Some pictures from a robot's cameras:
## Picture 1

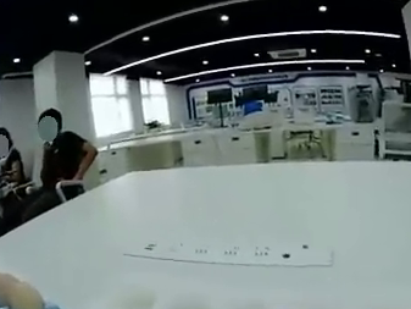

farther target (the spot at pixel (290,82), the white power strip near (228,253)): The spot at pixel (290,82)
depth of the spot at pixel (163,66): 594 cm
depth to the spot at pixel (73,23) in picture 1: 324 cm
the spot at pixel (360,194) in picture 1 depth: 46 cm
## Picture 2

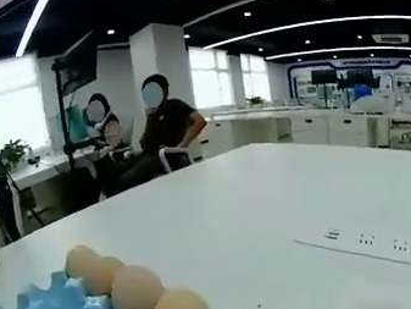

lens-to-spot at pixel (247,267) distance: 24 cm
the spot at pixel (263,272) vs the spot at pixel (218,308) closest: The spot at pixel (218,308)
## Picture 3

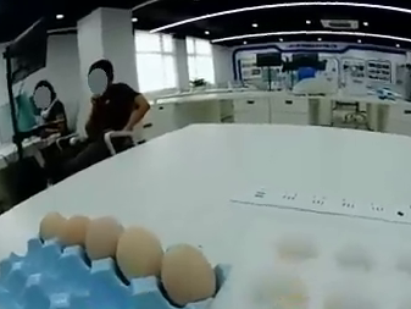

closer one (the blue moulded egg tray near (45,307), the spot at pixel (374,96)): The blue moulded egg tray near (45,307)
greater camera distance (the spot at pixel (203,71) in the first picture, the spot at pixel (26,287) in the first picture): The spot at pixel (203,71) in the first picture
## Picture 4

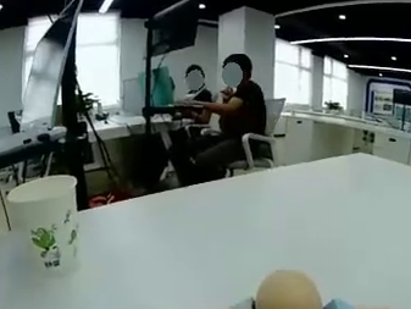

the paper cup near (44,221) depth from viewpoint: 18 cm
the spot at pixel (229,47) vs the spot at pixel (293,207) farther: The spot at pixel (229,47)
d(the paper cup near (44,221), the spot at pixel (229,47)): 434 cm
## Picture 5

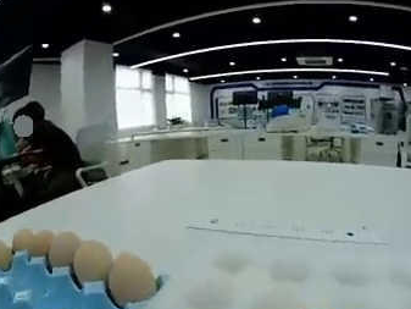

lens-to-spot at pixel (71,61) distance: 384 cm
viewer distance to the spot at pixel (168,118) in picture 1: 617 cm
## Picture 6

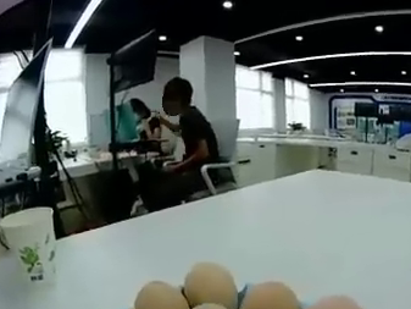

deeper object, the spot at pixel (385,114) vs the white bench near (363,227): The spot at pixel (385,114)
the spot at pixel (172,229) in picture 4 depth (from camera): 30 cm
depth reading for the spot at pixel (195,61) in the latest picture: 422 cm
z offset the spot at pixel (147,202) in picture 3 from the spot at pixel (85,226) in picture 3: 16 cm
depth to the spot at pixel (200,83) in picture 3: 594 cm
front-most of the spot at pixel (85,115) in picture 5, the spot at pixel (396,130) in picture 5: The spot at pixel (396,130) in picture 5
